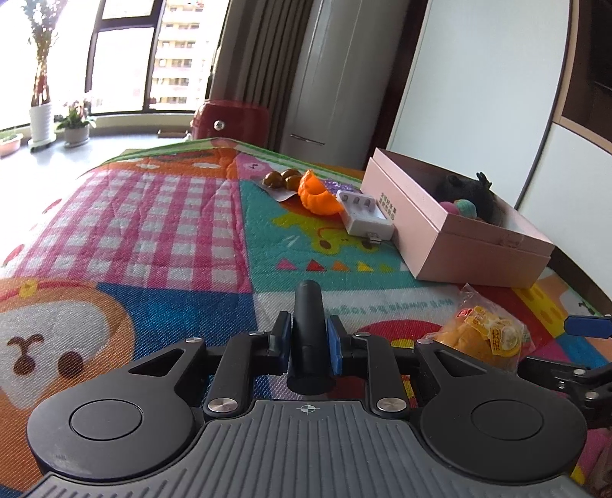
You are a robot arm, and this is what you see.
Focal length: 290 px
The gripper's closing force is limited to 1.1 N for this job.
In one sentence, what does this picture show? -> It shows a robot-style gripper holding a dark object over a brightly patterned cloth with a pink box and other small items on it.
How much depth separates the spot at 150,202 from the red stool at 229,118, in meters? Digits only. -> 0.506
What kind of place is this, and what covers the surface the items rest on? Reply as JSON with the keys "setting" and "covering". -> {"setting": "indoor room with large windows", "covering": "colourful patterned cloth"}
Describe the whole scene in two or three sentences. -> A black gripper holds a dark, narrow-necked object above a surface covered with a colourful patterned cloth. Further back are an open pink box, a white boxy item, an orange object and some small brown round things, with a clear packet of yellowish food on the right. Behind them are potted plants by bright windows, a curtain and pale cabinets.
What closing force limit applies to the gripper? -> 1.1 N
